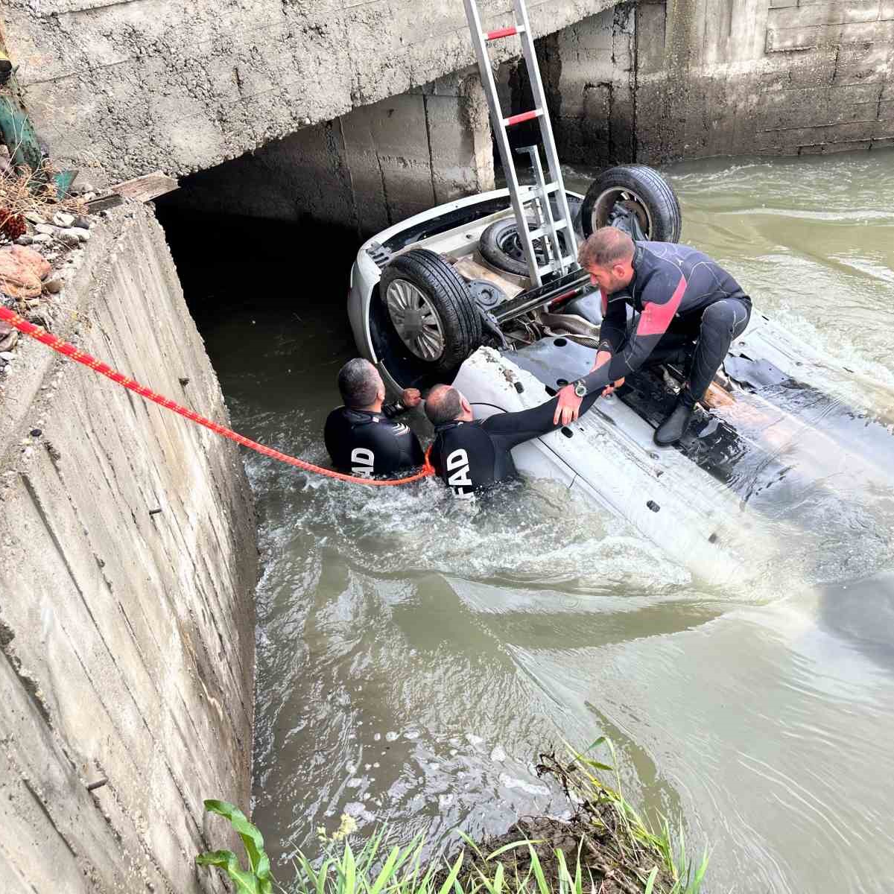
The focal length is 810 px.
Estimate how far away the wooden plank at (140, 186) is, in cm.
423.8
